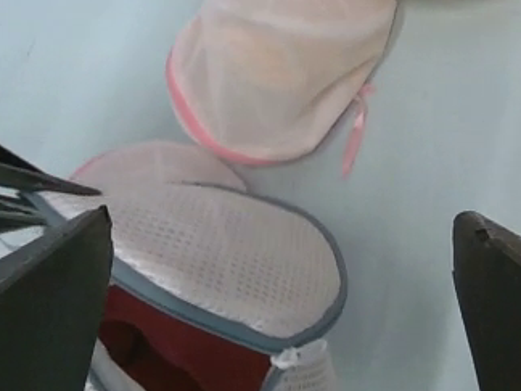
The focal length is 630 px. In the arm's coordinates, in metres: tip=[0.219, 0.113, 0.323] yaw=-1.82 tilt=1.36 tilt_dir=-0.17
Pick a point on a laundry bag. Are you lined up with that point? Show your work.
Laundry bag: pixel (283, 44)
Where the gripper would land if it went straight down: (453, 373)
Gap right in the image ≈ -0.086 m
Gap up in the image ≈ 0.229 m
Image right, in the arm's axes = (cos(yaw), sin(yaw)) = (cos(-1.82), sin(-1.82)) = (-0.247, -0.969)
Image up, in the arm's axes = (-sin(yaw), cos(yaw)) = (0.969, -0.247)
Move = gap right * image right + gap up * image up = -0.086 * (-0.247, -0.969) + 0.229 * (0.969, -0.247) = (0.243, 0.027) m
New position = tip + move = (0.219, 0.113) + (0.243, 0.027) = (0.462, 0.140) m
Distance to move = sqrt(0.243^2 + 0.027^2) = 0.244 m
Lined up (within 0.02 m)? 0.244 >= 0.02, so no
